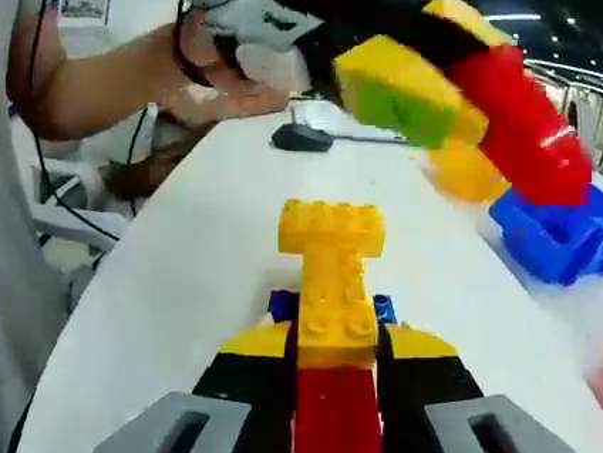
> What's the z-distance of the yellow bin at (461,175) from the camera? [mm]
353
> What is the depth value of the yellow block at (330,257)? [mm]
148
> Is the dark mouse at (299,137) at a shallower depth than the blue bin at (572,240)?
no
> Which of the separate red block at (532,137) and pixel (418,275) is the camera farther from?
pixel (418,275)
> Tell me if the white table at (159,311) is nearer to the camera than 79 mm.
no
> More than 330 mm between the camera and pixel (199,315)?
no
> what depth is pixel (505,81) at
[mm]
66
